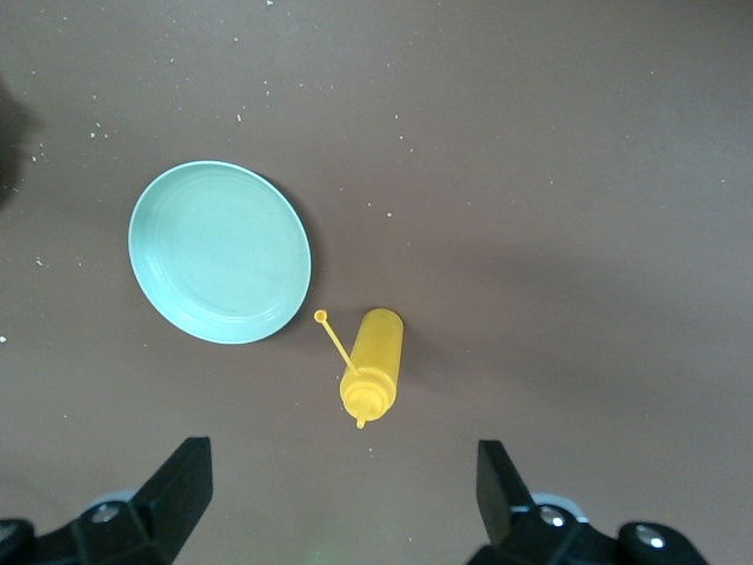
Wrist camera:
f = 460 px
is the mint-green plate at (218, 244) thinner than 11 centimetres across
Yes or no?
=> no
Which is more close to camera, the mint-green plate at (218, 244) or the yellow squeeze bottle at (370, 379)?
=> the yellow squeeze bottle
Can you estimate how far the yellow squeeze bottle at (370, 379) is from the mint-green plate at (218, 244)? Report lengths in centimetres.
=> about 24.4 centimetres
